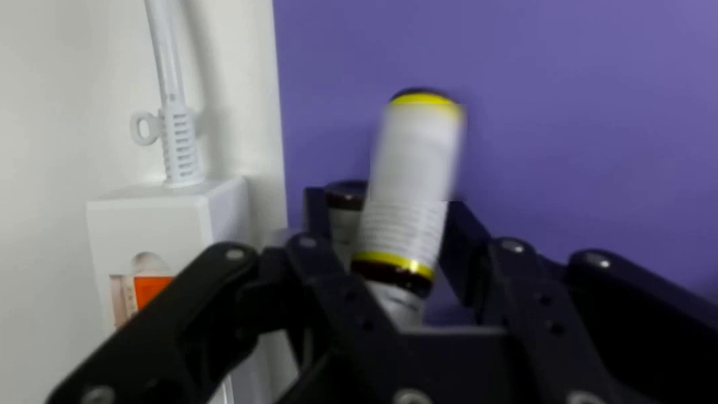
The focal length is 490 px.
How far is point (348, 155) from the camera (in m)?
0.182
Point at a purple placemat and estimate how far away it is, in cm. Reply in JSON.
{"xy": [531, 56], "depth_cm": 16.2}
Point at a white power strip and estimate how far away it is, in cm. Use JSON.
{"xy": [164, 224], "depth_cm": 16.3}
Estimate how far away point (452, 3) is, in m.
0.166
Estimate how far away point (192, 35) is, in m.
0.192
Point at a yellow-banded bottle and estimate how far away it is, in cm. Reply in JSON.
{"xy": [413, 156], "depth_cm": 15.3}
